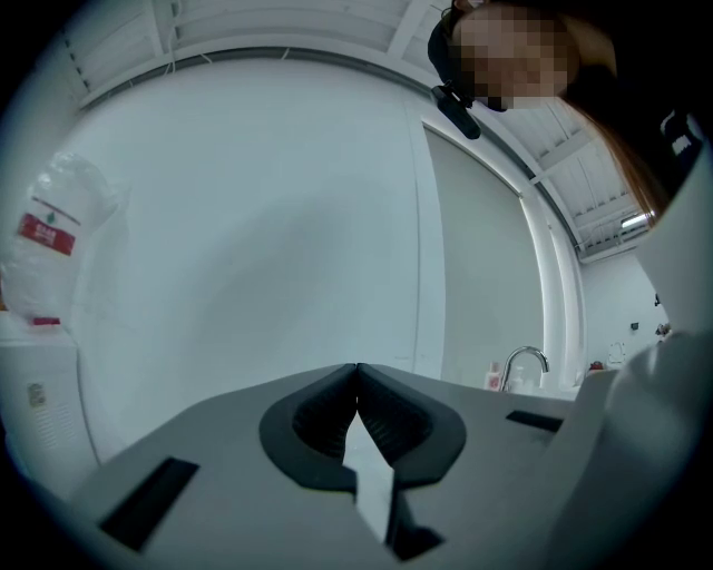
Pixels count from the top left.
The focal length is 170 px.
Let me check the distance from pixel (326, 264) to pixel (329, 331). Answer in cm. approx 14.9 centimeters
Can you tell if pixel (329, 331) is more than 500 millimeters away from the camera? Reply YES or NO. NO
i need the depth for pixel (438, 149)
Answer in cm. Maybe 96.6 centimeters.
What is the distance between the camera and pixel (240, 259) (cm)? Estimated at 32.1 centimeters.
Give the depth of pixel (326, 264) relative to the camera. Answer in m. 0.380 meters or so.
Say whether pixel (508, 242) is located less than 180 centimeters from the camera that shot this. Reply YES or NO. YES
